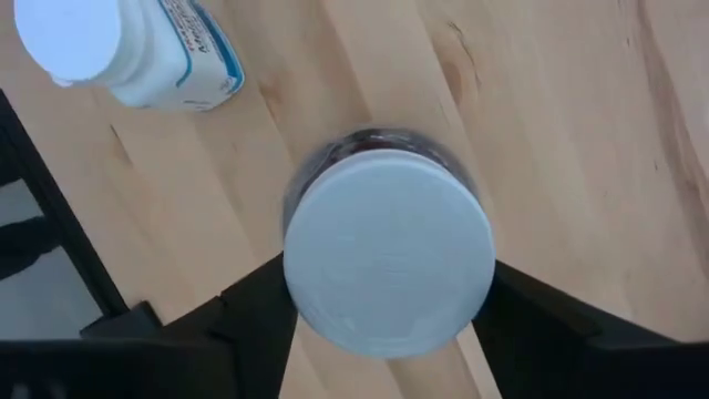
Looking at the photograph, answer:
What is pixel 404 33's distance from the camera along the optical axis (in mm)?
180

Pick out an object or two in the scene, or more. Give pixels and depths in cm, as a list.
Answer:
- white cap [389, 249]: 8.3 cm

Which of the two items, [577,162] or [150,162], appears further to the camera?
[150,162]

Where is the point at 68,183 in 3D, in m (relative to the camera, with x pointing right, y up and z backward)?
(-0.182, 0.012, -0.228)

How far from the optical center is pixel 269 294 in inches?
3.03

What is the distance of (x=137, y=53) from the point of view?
124 mm

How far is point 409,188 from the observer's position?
0.08 m

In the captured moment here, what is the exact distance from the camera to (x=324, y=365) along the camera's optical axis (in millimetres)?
233

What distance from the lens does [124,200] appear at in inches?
8.86

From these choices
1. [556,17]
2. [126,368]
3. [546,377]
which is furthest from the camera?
[556,17]

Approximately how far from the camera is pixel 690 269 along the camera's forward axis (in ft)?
0.62

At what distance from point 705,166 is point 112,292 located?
13.89 inches

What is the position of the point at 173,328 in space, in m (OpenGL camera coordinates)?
(-0.031, -0.022, -0.061)

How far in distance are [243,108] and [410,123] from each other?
9.3 cm

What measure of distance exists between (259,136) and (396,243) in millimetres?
143

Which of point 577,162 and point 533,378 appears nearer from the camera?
point 533,378

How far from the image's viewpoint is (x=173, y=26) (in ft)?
0.46

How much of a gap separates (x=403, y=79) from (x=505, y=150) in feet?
0.21
